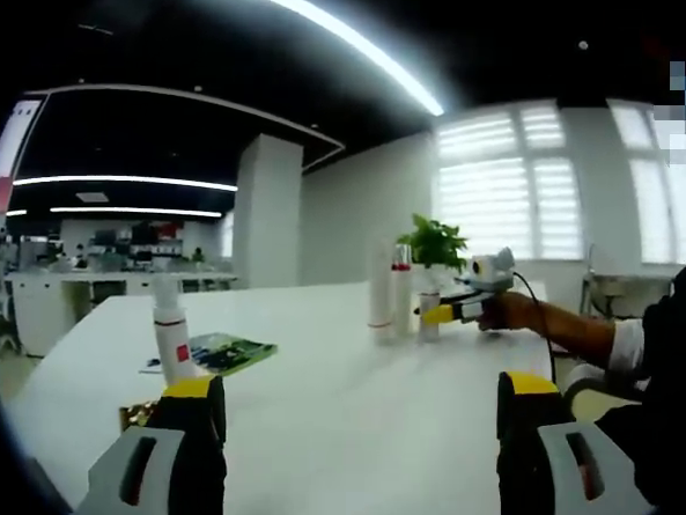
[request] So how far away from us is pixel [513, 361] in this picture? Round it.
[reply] The camera is 25 centimeters from pixel [513, 361].
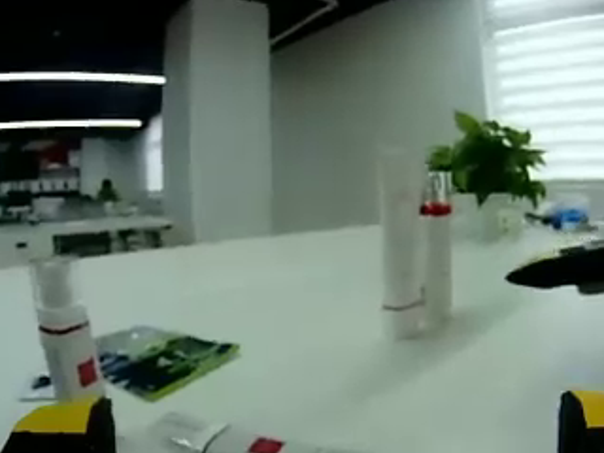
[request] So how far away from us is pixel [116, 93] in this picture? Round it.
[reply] The camera is 516 centimeters from pixel [116, 93].
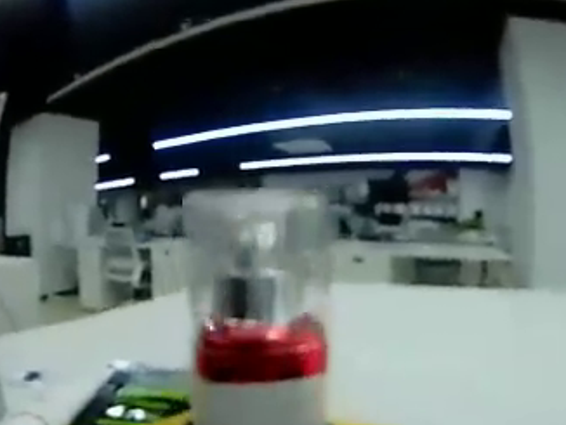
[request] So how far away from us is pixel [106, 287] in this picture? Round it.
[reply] The camera is 329 centimeters from pixel [106, 287].
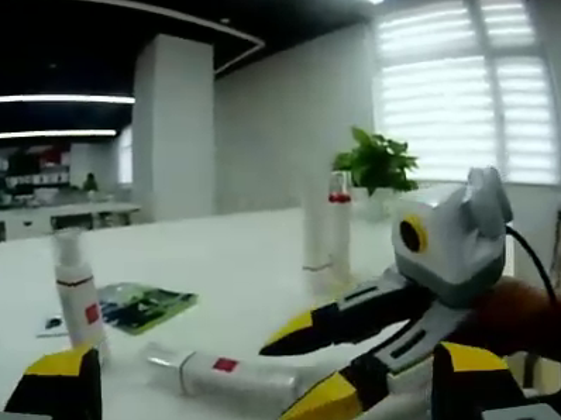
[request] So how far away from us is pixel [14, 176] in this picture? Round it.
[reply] The camera is 339 centimeters from pixel [14, 176].
